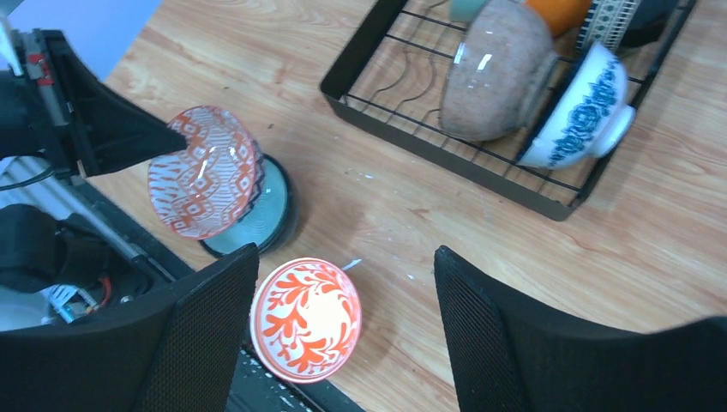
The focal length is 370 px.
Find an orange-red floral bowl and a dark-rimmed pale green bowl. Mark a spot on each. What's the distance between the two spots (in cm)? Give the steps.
Orange-red floral bowl: pixel (305, 318), depth ≈ 39.3 cm
Dark-rimmed pale green bowl: pixel (261, 219), depth ≈ 39.4 cm
Difference in the image plane ≈ 11.6 cm
Depth difference = 39.4 - 39.3 = 0.1 cm
Straight-line distance = √(difference in the image plane² + depth difference²) = √(11.6² + 0.1²) = 11.6 cm
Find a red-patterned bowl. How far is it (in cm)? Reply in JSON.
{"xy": [205, 182], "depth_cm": 32.7}
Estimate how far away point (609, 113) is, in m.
0.280
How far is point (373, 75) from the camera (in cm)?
47.3
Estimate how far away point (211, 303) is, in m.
0.101
